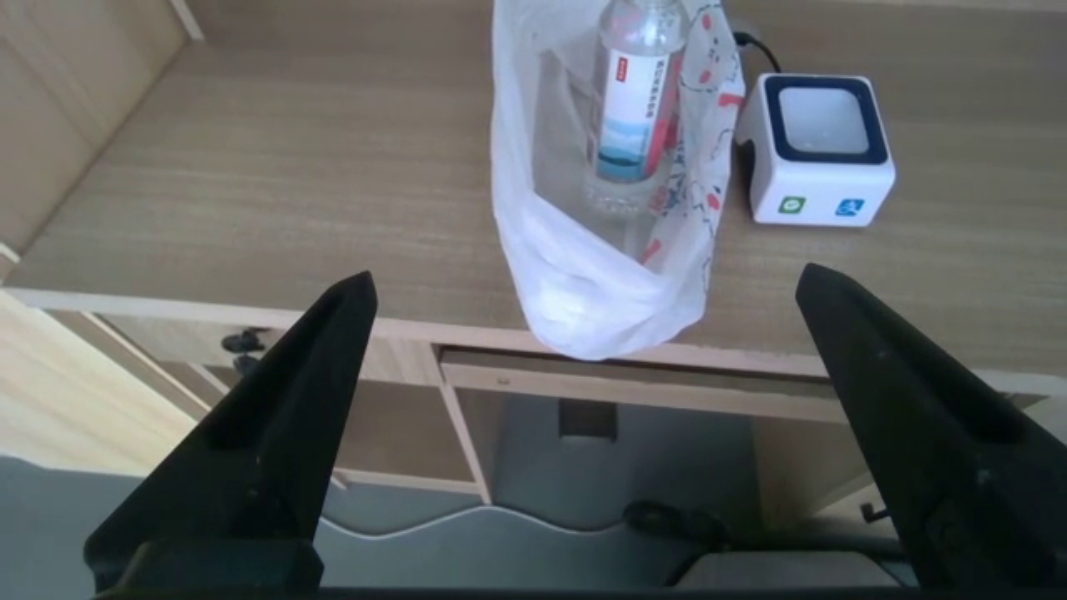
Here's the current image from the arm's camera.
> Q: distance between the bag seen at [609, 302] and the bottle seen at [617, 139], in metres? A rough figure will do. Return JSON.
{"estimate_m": 0.13}
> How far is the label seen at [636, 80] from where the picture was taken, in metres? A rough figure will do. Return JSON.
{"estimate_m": 0.33}
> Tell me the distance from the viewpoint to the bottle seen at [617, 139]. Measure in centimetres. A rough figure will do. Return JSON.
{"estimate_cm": 37}
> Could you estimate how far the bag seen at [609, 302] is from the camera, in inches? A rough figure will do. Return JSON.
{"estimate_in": 12}
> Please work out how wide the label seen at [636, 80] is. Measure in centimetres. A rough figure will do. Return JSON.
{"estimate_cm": 5}
